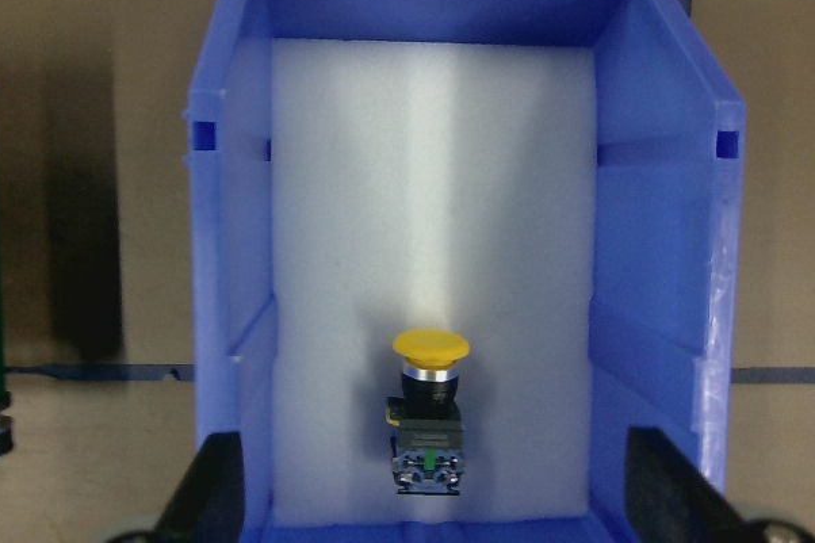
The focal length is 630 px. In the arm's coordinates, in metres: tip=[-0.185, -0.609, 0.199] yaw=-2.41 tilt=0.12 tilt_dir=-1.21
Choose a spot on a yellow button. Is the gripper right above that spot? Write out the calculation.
Yellow button: at (428, 347)
Where the gripper would land: (392, 324)
Offset right in the picture ≈ 0.017 m
Offset up in the picture ≈ -0.008 m
Picture right, in the arm's axes = (cos(yaw), sin(yaw)) = (cos(-2.41), sin(-2.41)) = (-0.744, -0.668)
Picture up, in the arm's axes = (-sin(yaw), cos(yaw)) = (0.668, -0.744)
Move = offset right × picture right + offset up × picture up = 0.017 × (-0.744, -0.668) + (-0.008) × (0.668, -0.744) = (-0.018, -0.005) m
Target = tip + move = (-0.185, -0.609) + (-0.018, -0.005) = (-0.203, -0.614) m
Length of the move = √((-0.018)² + (-0.005)²) = 0.019 m
Lined up (within 0.02 m)? 0.019 < 0.02, so yes
